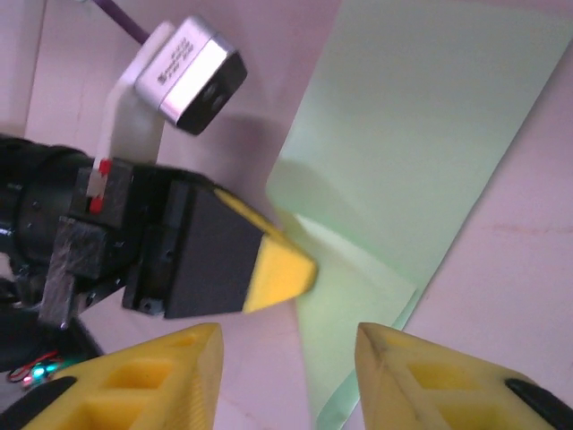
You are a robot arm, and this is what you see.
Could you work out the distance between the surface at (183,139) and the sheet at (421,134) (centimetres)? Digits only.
17.5
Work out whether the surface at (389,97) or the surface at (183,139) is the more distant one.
surface at (183,139)
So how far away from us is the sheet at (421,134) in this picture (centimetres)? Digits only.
14.8
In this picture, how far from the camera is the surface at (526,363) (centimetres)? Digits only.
12.0
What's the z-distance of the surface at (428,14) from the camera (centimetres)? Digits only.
14.8
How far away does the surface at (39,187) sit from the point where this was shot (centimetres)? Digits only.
14.9
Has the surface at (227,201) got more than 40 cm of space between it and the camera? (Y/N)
N
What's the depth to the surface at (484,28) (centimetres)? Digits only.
13.4
